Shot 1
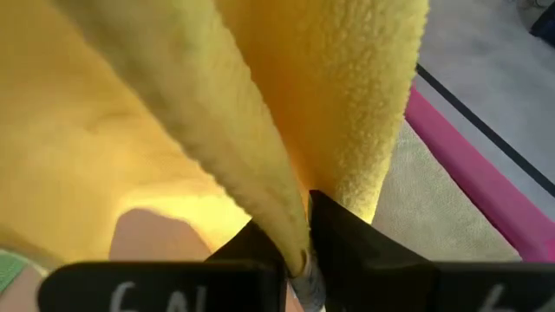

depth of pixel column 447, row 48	217.6 centimeters
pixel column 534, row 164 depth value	160.9 centimeters
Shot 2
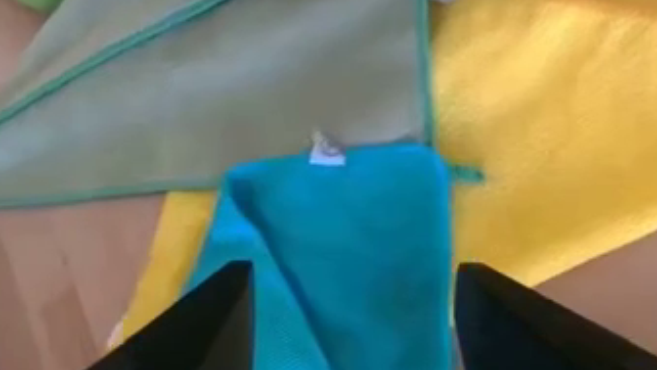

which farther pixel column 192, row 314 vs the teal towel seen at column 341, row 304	The teal towel seen at column 341, row 304
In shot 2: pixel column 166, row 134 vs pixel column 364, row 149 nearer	Pixel column 364, row 149
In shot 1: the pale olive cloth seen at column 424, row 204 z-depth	29.4 centimeters
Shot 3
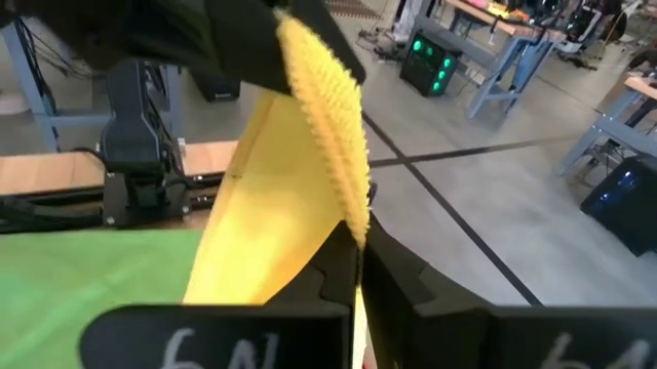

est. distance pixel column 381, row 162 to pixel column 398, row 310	263.7 centimeters
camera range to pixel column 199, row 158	69.4 centimeters
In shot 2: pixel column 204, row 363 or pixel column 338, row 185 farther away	Pixel column 338, row 185
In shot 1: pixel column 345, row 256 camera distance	7.0 centimeters
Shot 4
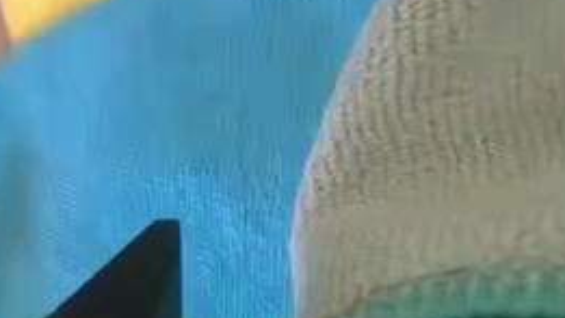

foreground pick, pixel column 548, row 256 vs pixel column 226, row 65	Pixel column 548, row 256
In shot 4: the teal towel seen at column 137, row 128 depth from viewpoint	17.4 centimeters
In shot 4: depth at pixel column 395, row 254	7.9 centimeters
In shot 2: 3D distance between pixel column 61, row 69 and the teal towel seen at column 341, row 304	26.2 centimeters
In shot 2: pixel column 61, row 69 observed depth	43.7 centimeters
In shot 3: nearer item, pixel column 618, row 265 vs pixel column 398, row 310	Pixel column 398, row 310
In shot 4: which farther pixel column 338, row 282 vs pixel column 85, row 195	Pixel column 85, row 195
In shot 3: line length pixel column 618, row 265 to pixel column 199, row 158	287.5 centimeters
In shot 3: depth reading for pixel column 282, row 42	8.8 centimeters
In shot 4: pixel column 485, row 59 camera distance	9.3 centimeters
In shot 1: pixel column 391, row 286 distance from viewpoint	4.9 centimeters
